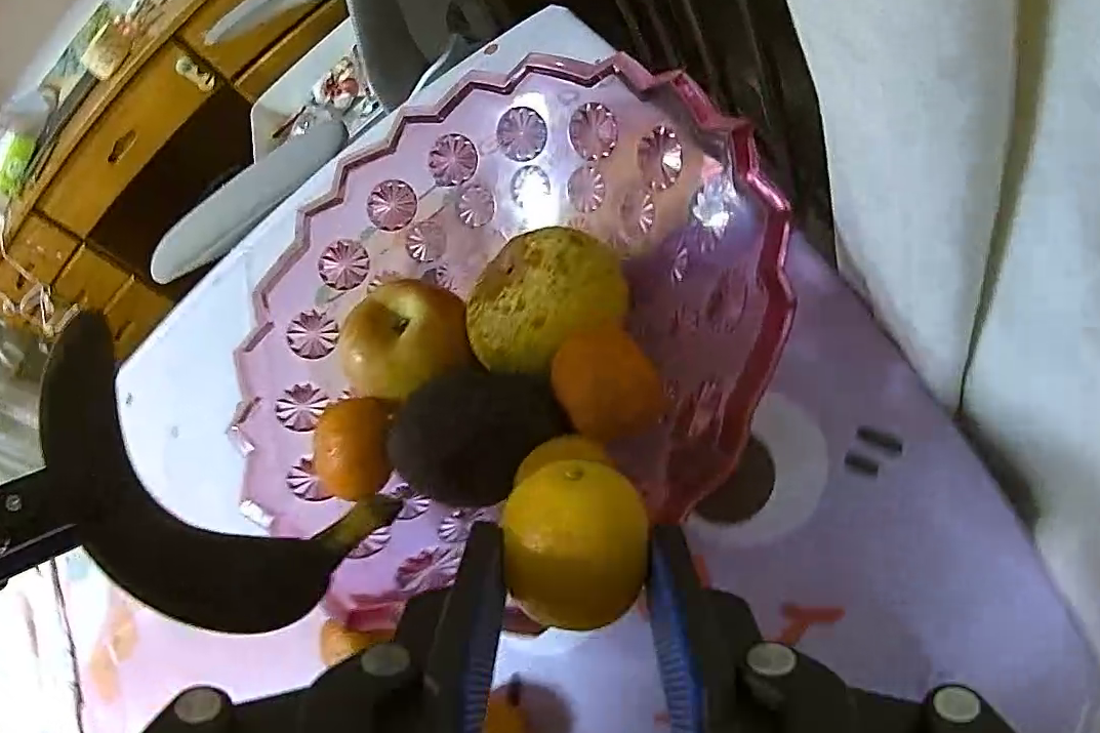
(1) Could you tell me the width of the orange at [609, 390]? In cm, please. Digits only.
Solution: 3.7
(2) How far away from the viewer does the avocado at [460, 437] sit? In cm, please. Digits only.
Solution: 23.8
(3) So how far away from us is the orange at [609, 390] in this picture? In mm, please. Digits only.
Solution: 221
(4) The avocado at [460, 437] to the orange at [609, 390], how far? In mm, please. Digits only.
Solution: 61
